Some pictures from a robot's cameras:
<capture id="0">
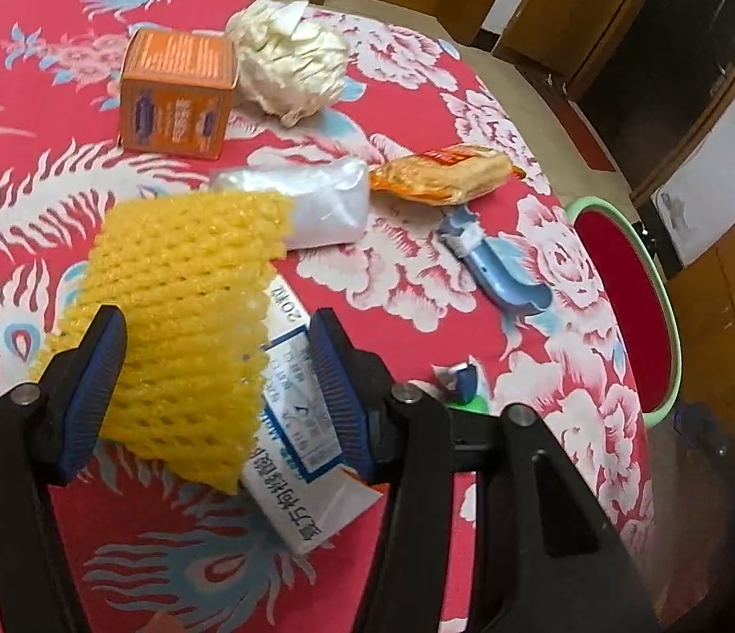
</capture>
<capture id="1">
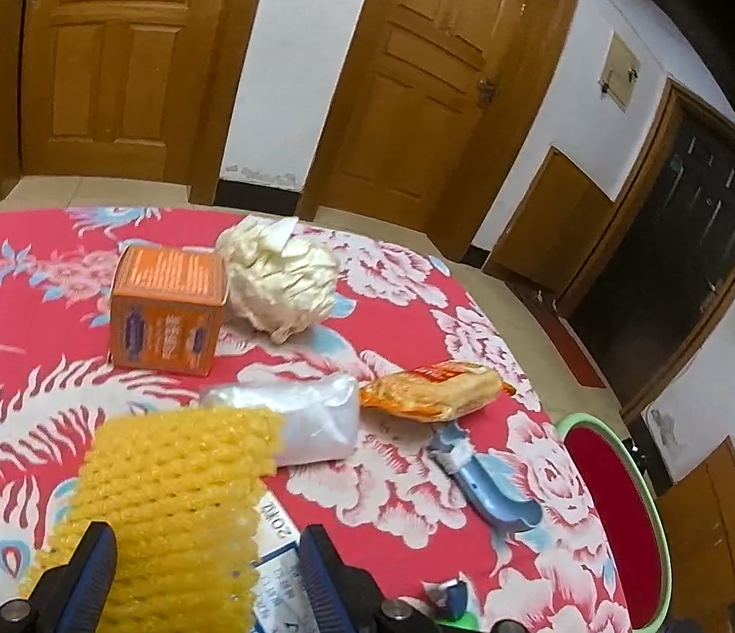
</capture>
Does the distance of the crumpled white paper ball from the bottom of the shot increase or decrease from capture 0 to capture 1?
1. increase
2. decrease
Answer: 2.
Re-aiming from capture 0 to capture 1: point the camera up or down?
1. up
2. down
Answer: 1.
